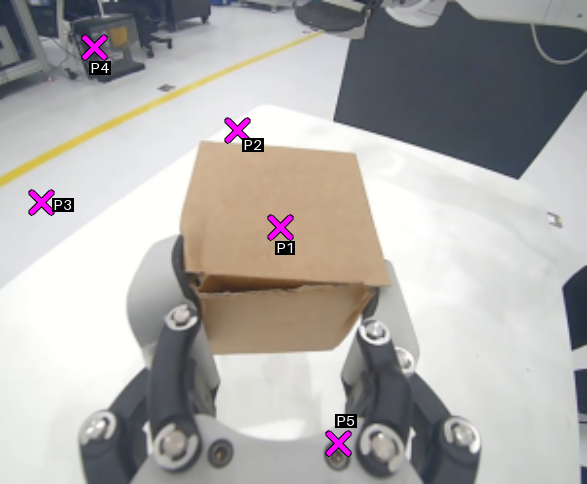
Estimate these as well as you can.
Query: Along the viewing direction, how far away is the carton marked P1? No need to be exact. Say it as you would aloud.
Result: eleven centimetres
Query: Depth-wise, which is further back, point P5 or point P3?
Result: point P3
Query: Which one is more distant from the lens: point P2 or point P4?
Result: point P4
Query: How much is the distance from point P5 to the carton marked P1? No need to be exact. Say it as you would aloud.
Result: eight centimetres
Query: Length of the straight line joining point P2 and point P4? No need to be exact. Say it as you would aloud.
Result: two hundred fifty-nine centimetres
